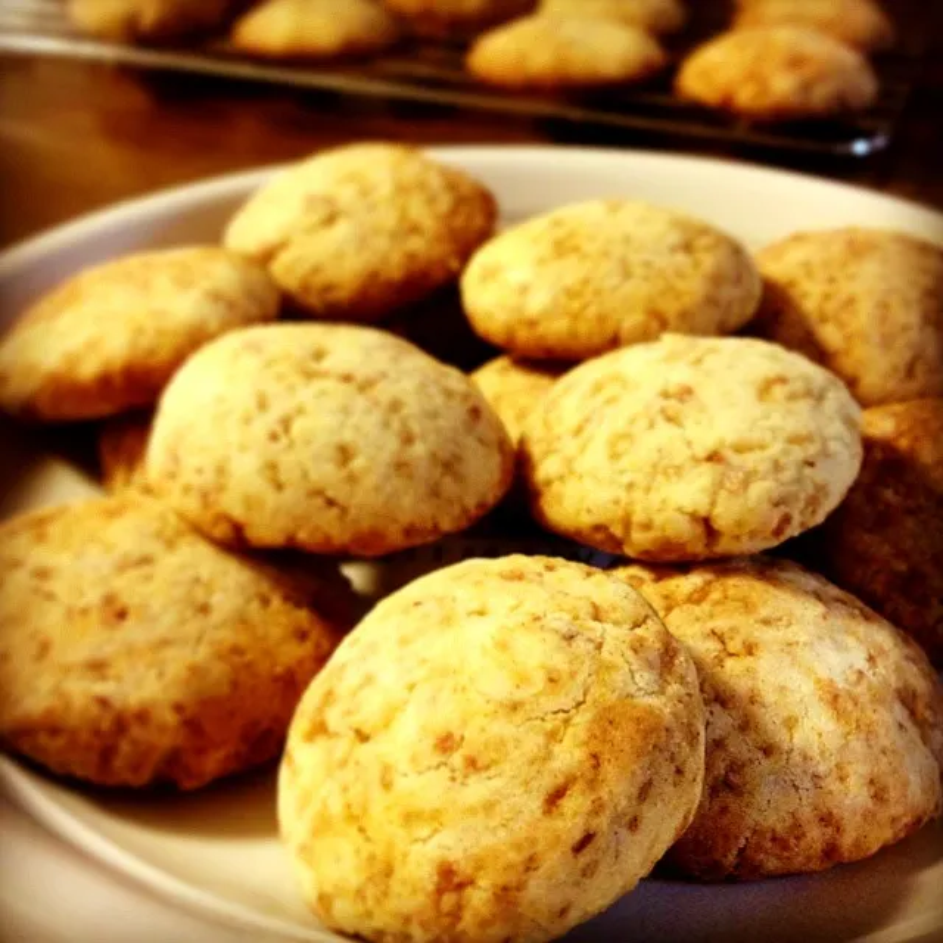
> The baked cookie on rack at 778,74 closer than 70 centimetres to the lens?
Yes
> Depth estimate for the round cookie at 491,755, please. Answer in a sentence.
That's 26.0 centimetres.
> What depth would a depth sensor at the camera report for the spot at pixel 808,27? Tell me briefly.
Roughly 49.0 centimetres from the viewpoint.
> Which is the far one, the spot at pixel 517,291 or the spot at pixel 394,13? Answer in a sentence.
The spot at pixel 394,13 lies farther out.
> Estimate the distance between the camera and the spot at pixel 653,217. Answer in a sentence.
Its depth is about 35.0 centimetres.
